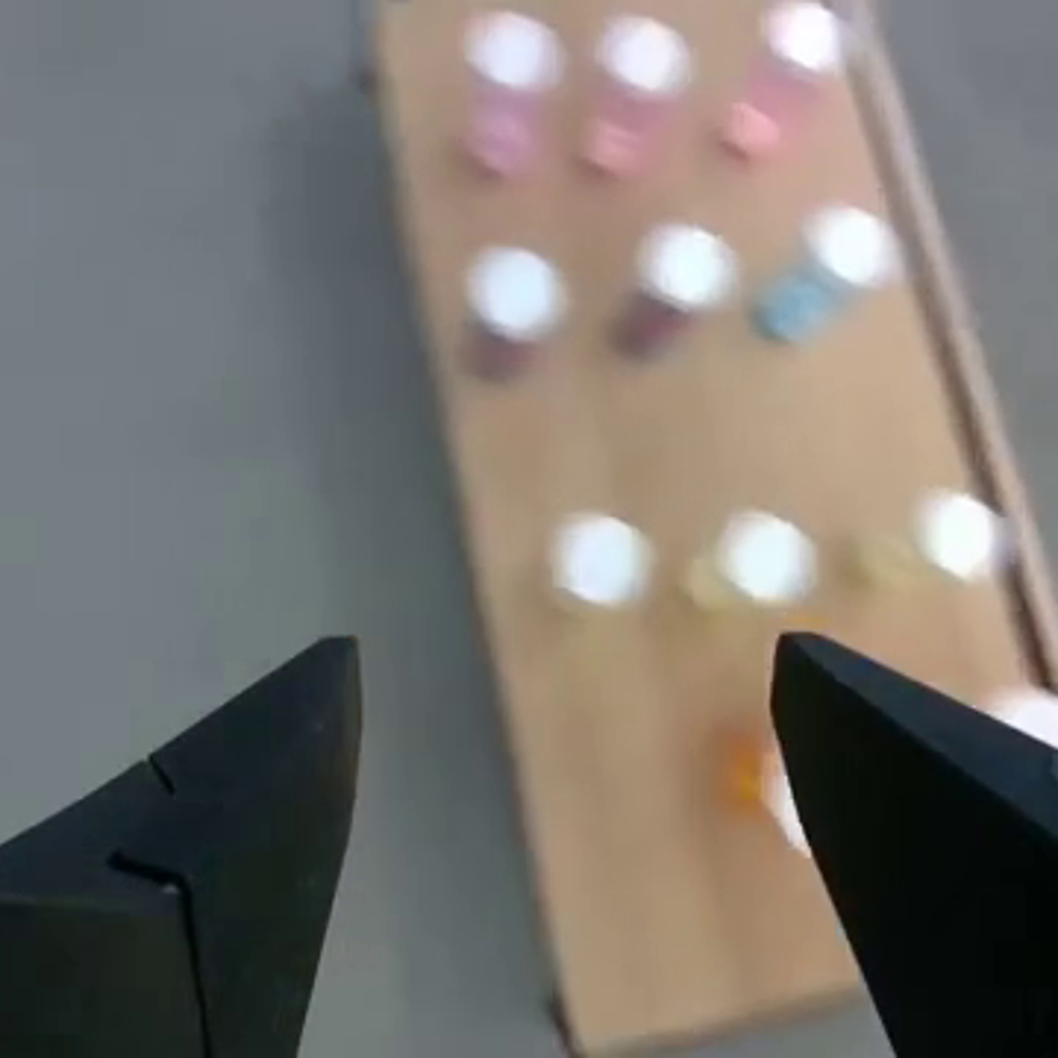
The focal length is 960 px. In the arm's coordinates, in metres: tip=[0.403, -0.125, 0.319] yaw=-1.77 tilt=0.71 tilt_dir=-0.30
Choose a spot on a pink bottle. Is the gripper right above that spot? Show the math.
Pink bottle: pixel (515, 57)
Where the gripper would land: (464, 820)
Gap right in the image: about 0.005 m
Gap up in the image: about 0.229 m
Image right, in the arm's axes = (cos(yaw), sin(yaw)) = (cos(-1.77), sin(-1.77)) = (-0.198, -0.980)
Image up, in the arm's axes = (-sin(yaw), cos(yaw)) = (0.980, -0.198)
Move = gap right * image right + gap up * image up = 0.005 * (-0.198, -0.980) + 0.229 * (0.980, -0.198) = (0.223, -0.050) m
Target = tip + move = (0.403, -0.125) + (0.223, -0.050) = (0.626, -0.175) m
Distance to move = sqrt(0.223^2 + (-0.050)^2) = 0.229 m
Lined up (within 0.02 m)? 0.229 >= 0.02, so no
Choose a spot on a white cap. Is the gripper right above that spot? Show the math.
White cap: pixel (515, 289)
Where the gripper would land: (464, 820)
Gap right in the image: about 0.006 m
Gap up in the image: about 0.150 m
Image right, in the arm's axes = (cos(yaw), sin(yaw)) = (cos(-1.77), sin(-1.77)) = (-0.198, -0.980)
Image up, in the arm's axes = (-sin(yaw), cos(yaw)) = (0.980, -0.198)
Move = gap right * image right + gap up * image up = 0.006 * (-0.198, -0.980) + 0.150 * (0.980, -0.198) = (0.146, -0.036) m
Target = tip + move = (0.403, -0.125) + (0.146, -0.036) = (0.549, -0.161) m
Distance to move = sqrt(0.146^2 + (-0.036)^2) = 0.150 m
Lined up (within 0.02 m)? 0.150 >= 0.02, so no
